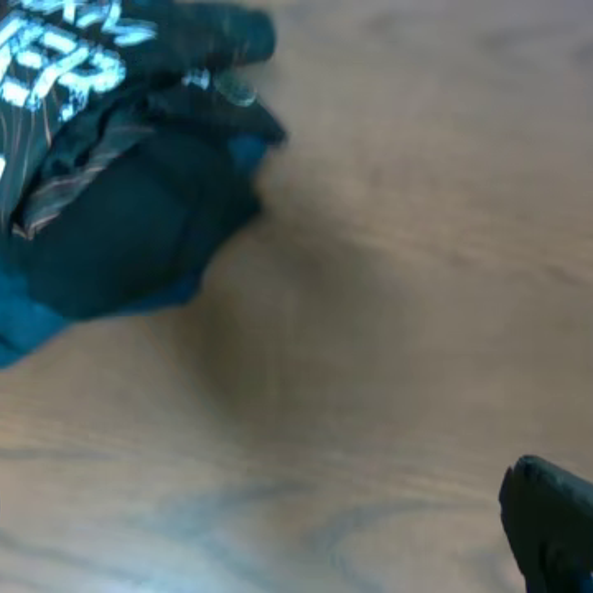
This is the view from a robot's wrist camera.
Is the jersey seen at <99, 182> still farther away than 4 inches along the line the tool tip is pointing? Yes
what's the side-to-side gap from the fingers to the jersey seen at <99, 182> Left: 3.4 inches
